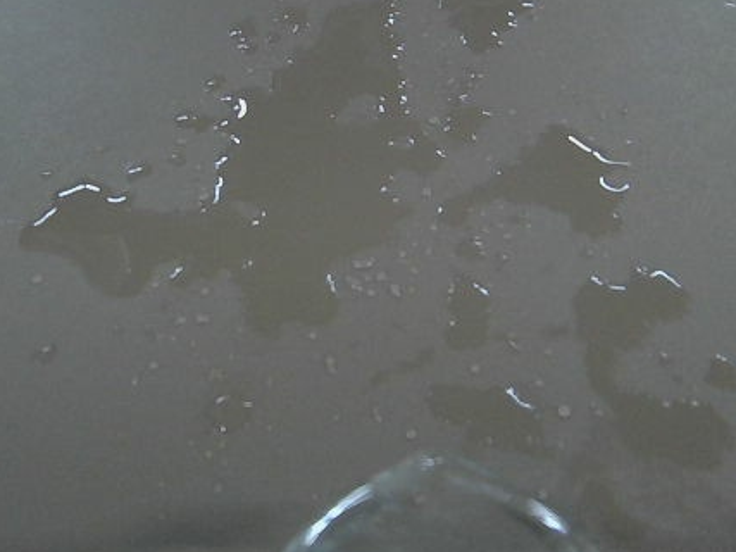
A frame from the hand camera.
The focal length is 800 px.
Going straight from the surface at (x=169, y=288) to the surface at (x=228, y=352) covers 2.8 centimeters.
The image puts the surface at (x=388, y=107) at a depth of 25.9 centimeters.
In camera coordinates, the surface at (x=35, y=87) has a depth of 27.4 centimeters.
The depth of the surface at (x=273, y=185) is 24.2 centimeters.
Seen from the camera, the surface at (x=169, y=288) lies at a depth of 22.1 centimeters.
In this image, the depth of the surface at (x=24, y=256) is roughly 23.1 centimeters.
